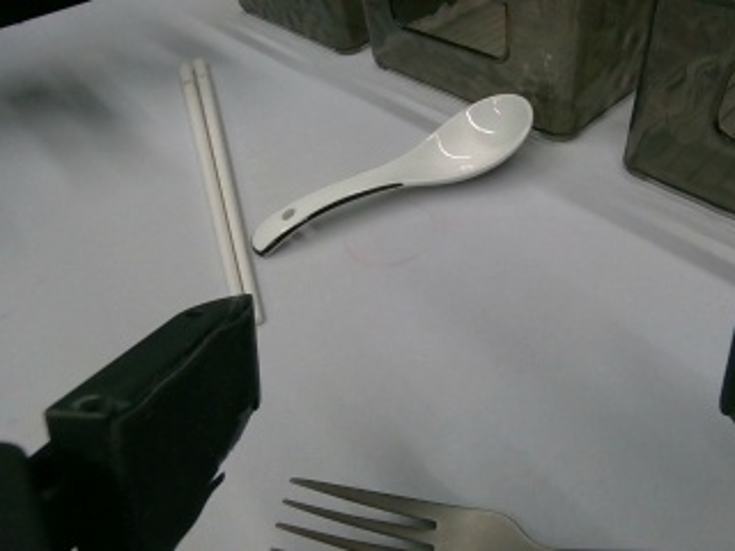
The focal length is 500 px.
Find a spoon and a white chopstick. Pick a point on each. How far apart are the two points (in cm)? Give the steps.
Spoon: at (474, 143), depth ≈ 22.6 cm
White chopstick: at (196, 79), depth ≈ 33.5 cm
Gap across the image ≈ 19.4 cm
Depth gap = 33.5 - 22.6 = 10.9 cm
Distance = sqrt(gap across the image^2 + depth gap^2) = sqrt(19.4^2 + 10.9^2) = 22.3 cm
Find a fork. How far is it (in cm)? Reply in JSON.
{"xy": [446, 526], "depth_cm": 13.1}
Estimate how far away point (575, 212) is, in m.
0.207
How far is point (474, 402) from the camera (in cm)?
15.5
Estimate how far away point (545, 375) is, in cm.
15.9
